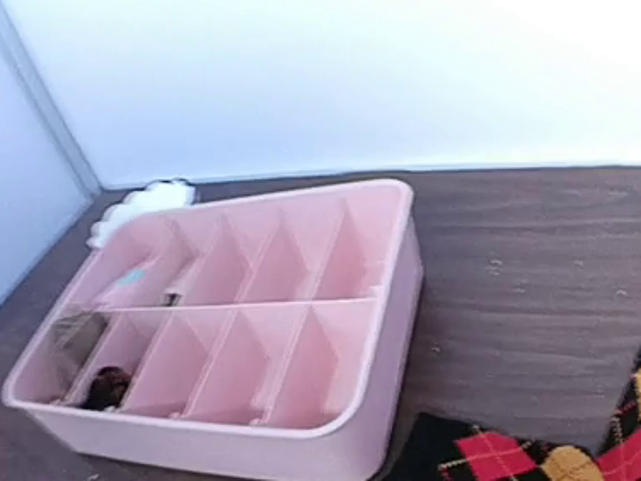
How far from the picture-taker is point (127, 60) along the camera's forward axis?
0.724 meters

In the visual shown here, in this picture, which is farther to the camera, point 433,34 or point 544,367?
point 433,34

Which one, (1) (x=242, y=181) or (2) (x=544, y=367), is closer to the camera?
(2) (x=544, y=367)

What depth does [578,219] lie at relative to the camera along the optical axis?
0.475 meters

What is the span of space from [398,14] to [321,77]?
123 mm

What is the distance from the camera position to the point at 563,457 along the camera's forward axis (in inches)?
10.75

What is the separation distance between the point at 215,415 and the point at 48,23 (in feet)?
2.108

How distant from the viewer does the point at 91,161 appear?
892 mm

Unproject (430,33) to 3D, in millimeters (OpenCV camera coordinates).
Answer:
(107, -206, 541)

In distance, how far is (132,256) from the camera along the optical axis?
1.863 ft

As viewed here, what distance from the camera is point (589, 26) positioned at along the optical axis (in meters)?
0.467

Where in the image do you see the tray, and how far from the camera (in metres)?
[265, 307], 0.417 metres

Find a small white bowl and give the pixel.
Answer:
[154, 198]

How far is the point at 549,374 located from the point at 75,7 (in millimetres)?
718

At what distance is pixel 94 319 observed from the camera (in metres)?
0.475

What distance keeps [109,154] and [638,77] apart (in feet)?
2.430

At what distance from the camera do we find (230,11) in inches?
24.20

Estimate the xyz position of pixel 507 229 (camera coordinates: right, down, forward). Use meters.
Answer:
(0.166, -0.010, 0.498)

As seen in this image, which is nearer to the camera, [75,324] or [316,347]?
[316,347]
